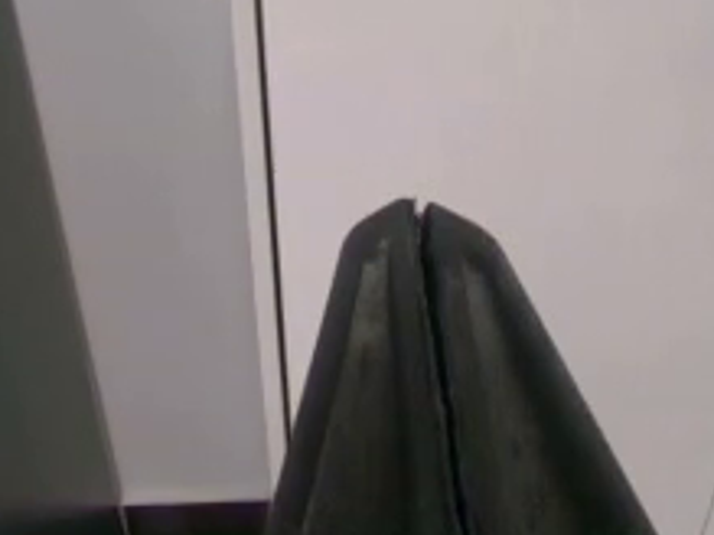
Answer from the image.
The spot at pixel (239, 288) appears at a camera distance of 819 millimetres.
From the lens, the spot at pixel (105, 363) is about 863 millimetres away.
The distance from the spot at pixel (105, 363) to the spot at pixel (197, 334) is 81 millimetres.
